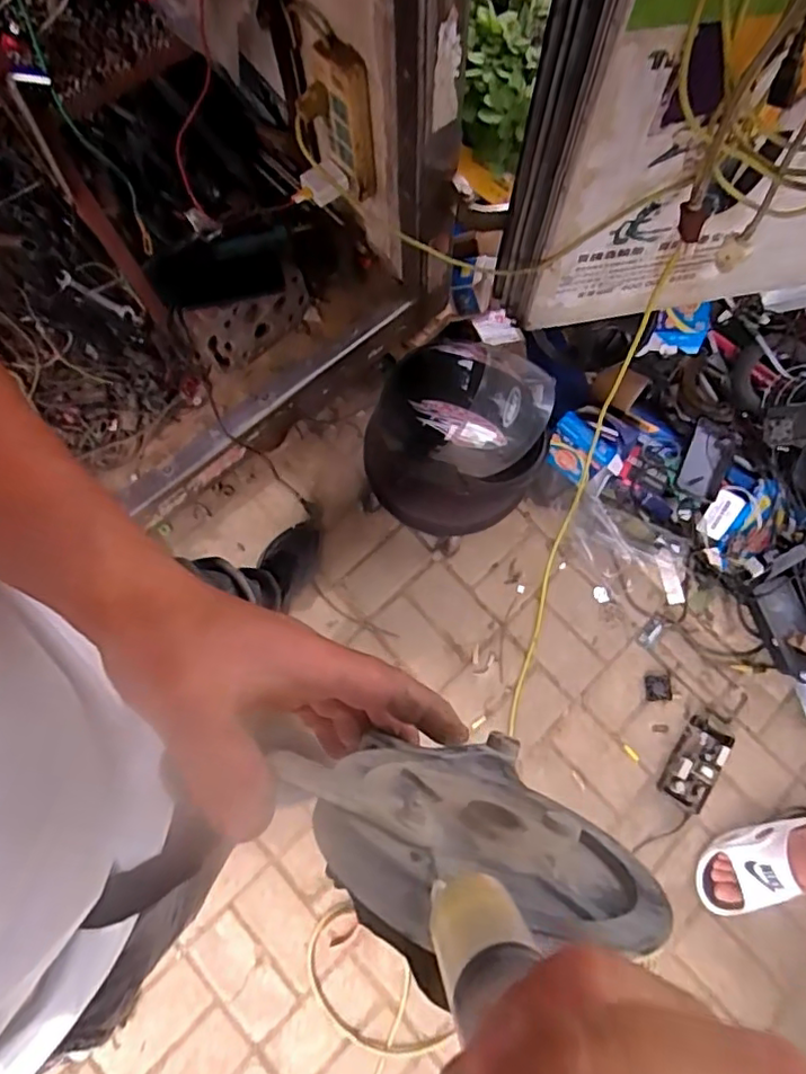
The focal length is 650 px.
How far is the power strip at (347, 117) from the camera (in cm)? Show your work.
Endpoints: (334, 33), (360, 200)
Physical size: about 25.0 cm
Size in the image = sqrt((360 - 334)^2 + (200 - 33)^2) = 169 px
Distance = focal length * physical size / size in the image = 650 * 25.0 / 169 = 96.2 cm
